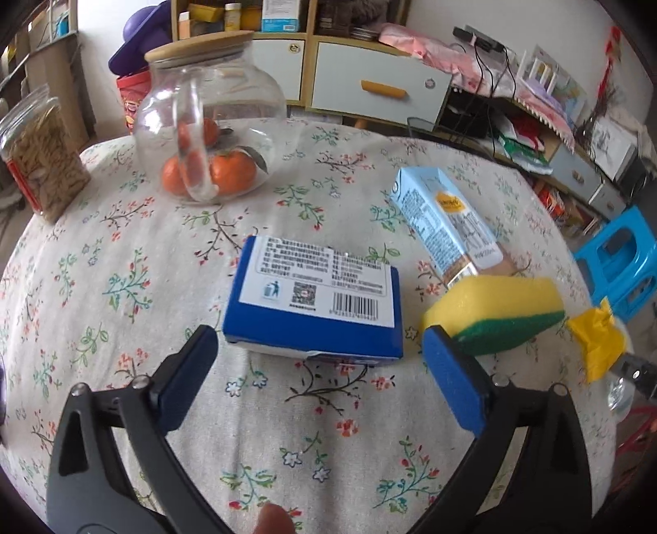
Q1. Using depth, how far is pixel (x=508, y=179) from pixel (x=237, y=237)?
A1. They're about 0.376 meters apart.

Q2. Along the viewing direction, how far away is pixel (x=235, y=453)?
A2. About 0.093 meters from the camera.

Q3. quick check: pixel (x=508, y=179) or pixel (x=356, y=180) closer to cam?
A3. The nearer one is pixel (x=356, y=180).

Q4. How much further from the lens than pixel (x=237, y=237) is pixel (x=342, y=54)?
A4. Pixel (x=342, y=54) sits 0.308 meters further back.

